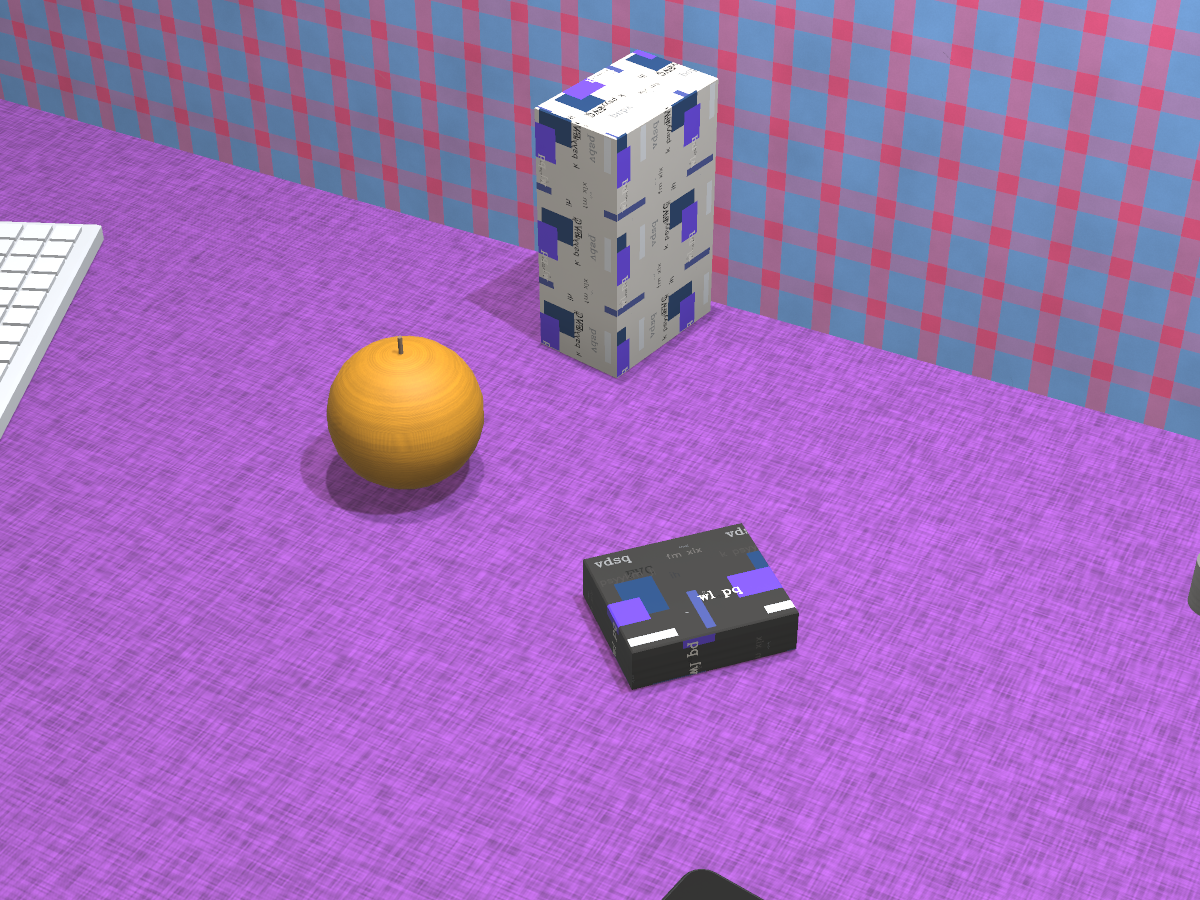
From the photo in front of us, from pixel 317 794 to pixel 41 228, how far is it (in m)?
0.520

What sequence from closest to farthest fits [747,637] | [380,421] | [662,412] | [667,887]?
[667,887] < [747,637] < [380,421] < [662,412]

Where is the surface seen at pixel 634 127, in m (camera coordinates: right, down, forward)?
(0.019, -0.174, 1.078)

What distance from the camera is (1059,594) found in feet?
3.323

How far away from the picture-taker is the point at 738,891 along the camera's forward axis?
2.792ft

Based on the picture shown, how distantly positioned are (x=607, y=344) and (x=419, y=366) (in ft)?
0.490

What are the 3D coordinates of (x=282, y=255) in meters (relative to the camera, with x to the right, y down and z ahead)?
(-0.202, -0.124, 1.274)

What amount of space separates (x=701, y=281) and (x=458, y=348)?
0.151m

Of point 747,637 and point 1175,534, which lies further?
point 1175,534

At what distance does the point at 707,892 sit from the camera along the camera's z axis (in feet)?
2.791

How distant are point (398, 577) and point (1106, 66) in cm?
53.4

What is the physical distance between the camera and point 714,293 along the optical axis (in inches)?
56.84

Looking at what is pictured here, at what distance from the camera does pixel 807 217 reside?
4.488 feet

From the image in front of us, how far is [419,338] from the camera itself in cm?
106.9

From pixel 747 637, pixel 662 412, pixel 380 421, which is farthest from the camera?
pixel 662 412

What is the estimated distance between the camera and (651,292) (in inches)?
45.54

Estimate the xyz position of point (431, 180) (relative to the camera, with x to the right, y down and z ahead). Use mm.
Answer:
(-128, -204, 1516)

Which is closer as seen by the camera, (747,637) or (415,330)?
(747,637)

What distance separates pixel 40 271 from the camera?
1.229 m

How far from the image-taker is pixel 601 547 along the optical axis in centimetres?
104.4

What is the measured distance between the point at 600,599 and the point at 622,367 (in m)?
0.220

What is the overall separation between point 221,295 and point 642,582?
39.4 centimetres

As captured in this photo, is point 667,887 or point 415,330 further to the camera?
point 415,330
